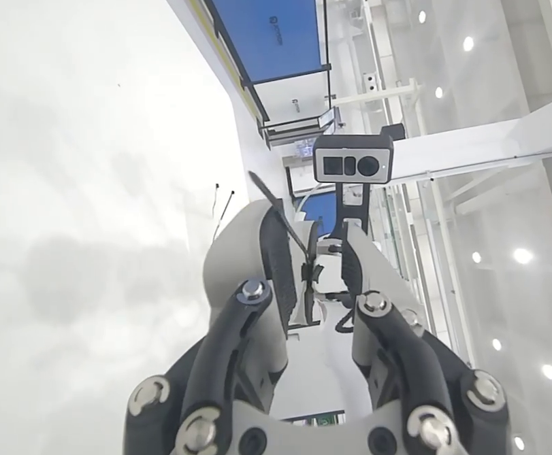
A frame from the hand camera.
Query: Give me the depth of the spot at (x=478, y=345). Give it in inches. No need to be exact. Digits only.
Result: 162
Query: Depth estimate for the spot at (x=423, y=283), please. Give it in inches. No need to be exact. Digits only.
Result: 189
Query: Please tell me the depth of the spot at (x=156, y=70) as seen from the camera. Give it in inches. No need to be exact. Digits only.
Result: 17
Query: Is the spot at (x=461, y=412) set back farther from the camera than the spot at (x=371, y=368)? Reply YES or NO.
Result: NO
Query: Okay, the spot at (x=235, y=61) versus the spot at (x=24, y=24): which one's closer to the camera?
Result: spot at (x=24, y=24)
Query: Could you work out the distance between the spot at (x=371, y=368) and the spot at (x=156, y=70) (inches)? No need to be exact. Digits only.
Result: 18
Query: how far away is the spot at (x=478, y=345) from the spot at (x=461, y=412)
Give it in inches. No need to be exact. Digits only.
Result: 206
